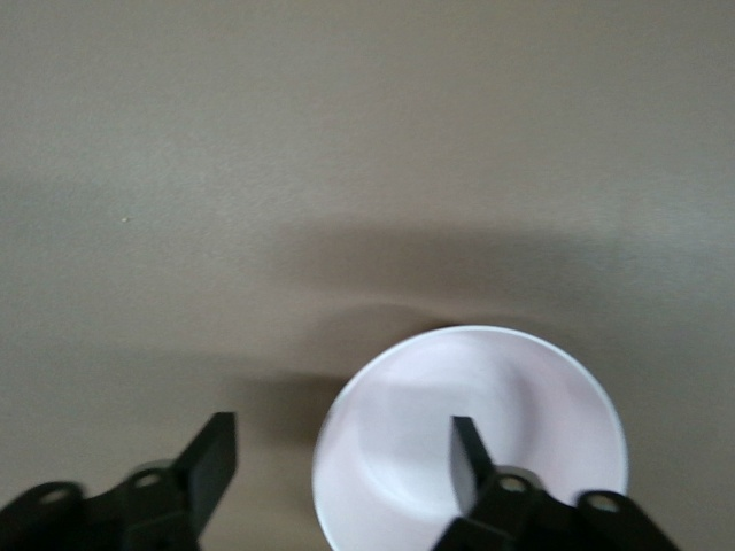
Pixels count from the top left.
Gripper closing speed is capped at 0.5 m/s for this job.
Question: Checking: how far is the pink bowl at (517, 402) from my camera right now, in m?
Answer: 0.210 m from the camera.

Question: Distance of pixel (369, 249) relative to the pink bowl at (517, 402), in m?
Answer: Best guess: 0.101 m.

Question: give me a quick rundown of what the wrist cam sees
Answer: A pale, round bowl sits on a plain beige-grey surface, partly cut off at the bottom of the frame. Two black gripper fingers come in from the bottom edge, one overlapping the bowl and one off to its left. Soft shadows fall on the surface around the bowl.

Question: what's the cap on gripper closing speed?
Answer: 0.5 m/s

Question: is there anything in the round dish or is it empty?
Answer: looks empty

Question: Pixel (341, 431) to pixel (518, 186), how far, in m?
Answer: About 0.136 m, straight-line.

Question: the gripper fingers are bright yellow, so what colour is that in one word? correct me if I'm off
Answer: Black

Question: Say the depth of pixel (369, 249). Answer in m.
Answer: The depth is 0.203 m.

